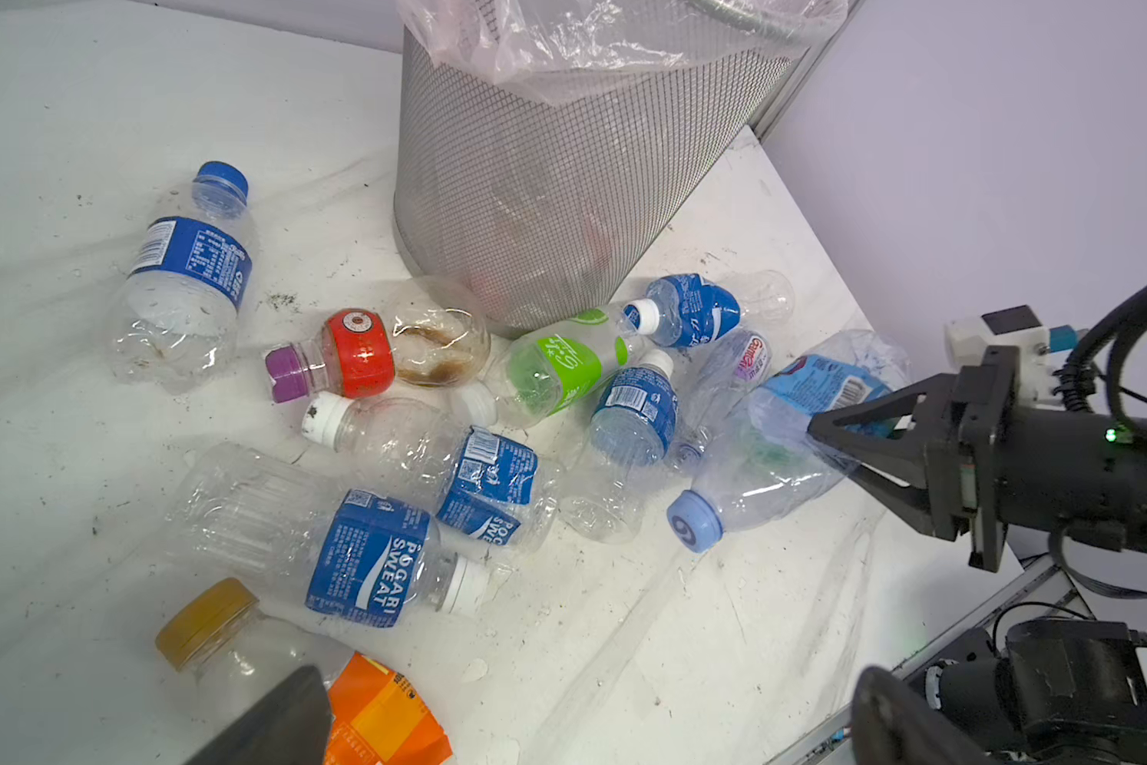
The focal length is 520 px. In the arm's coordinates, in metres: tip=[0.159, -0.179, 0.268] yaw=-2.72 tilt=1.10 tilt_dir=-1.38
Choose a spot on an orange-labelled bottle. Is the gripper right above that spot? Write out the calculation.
Orange-labelled bottle: pixel (383, 747)
Going straight down, the gripper lands at: (411, 751)
Offset right in the image ≈ -0.013 m
Offset up in the image ≈ 0.002 m
Image right, in the arm's axes = (cos(yaw), sin(yaw)) = (cos(-2.72), sin(-2.72)) = (-0.912, -0.409)
Image up, in the arm's axes = (-sin(yaw), cos(yaw)) = (0.409, -0.912)
Move = offset right × image right + offset up × image up = -0.013 × (-0.912, -0.409) + 0.002 × (0.409, -0.912) = (0.013, 0.003) m
New position = tip + move = (0.159, -0.179) + (0.013, 0.003) = (0.172, -0.176) m
Length of the move = √(0.013² + 0.003²) = 0.013 m
Lined up (within 0.02 m)? 0.013 < 0.02, so yes
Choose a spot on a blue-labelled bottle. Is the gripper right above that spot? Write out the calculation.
Blue-labelled bottle: pixel (365, 558)
Going straight down, the gripper lands at: (411, 751)
Offset right in the image ≈ -0.042 m
Offset up in the image ≈ 0.080 m
Image right, in the arm's axes = (cos(yaw), sin(yaw)) = (cos(-2.72), sin(-2.72)) = (-0.912, -0.409)
Image up, in the arm's axes = (-sin(yaw), cos(yaw)) = (0.409, -0.912)
Move = offset right × image right + offset up × image up = -0.042 × (-0.912, -0.409) + 0.080 × (0.409, -0.912) = (0.071, -0.056) m
New position = tip + move = (0.159, -0.179) + (0.071, -0.056) = (0.230, -0.235) m
Length of the move = √(0.071² + (-0.056)²) = 0.090 m
Lined up (within 0.02 m)? 0.090 ≥ 0.02, so no
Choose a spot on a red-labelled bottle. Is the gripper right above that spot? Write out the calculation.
Red-labelled bottle: pixel (350, 354)
Going straight down, the gripper lands at: (411, 751)
Offset right in the image ≈ -0.076 m
Offset up in the image ≈ 0.201 m
Image right, in the arm's axes = (cos(yaw), sin(yaw)) = (cos(-2.72), sin(-2.72)) = (-0.912, -0.409)
Image up, in the arm's axes = (-sin(yaw), cos(yaw)) = (0.409, -0.912)
Move = offset right × image right + offset up × image up = -0.076 × (-0.912, -0.409) + 0.201 × (0.409, -0.912) = (0.152, -0.152) m
New position = tip + move = (0.159, -0.179) + (0.152, -0.152) = (0.311, -0.331) m
Length of the move = √(0.152² + (-0.152)²) = 0.215 m
Lined up (within 0.02 m)? 0.215 ≥ 0.02, so no
